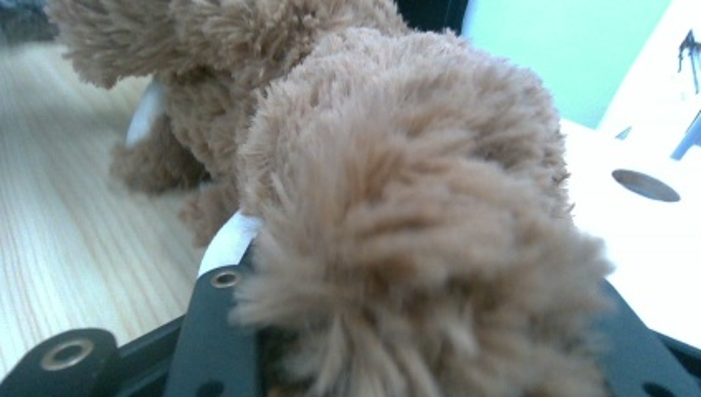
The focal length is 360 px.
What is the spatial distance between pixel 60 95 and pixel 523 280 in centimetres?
38.7

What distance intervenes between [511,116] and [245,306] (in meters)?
0.068

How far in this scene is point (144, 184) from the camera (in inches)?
8.68

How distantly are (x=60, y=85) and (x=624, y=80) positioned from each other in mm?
1718

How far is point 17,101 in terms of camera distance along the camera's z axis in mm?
287

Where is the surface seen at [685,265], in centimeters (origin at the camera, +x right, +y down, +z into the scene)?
(20.7, 4.1, 22.0)

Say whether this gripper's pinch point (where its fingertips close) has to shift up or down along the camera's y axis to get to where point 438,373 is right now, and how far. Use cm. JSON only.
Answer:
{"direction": "down", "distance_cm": 2.0}

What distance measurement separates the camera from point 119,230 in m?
0.187

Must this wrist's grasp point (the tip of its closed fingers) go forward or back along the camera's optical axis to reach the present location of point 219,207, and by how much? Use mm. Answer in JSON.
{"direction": "forward", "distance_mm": 65}

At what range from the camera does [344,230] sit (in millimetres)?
69

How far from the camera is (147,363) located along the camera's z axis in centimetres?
6.4

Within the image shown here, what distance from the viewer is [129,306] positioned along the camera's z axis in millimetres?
152

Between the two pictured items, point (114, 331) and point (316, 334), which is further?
point (114, 331)

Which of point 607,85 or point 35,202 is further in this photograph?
point 607,85

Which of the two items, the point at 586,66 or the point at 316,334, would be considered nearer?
the point at 316,334

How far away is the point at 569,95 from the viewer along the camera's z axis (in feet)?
4.724

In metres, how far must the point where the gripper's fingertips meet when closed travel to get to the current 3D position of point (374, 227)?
0.045

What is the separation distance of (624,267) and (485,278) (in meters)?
0.208

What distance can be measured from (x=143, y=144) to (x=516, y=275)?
0.222m

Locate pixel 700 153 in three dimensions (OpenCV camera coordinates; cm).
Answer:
(130.3, -17.2, 132.5)

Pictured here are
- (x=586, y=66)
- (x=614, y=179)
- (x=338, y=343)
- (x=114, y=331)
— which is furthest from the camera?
(x=586, y=66)

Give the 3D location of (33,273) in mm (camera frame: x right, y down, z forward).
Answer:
(-142, 33, 160)

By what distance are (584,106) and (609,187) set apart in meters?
1.430

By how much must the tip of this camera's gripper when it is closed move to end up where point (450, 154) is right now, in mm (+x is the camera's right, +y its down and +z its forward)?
(12, -17, -39)

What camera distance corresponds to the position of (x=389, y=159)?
7.3 cm

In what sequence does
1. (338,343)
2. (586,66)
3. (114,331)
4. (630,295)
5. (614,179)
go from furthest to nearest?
(586,66) > (614,179) > (630,295) > (114,331) > (338,343)

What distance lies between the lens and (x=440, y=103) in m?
0.078
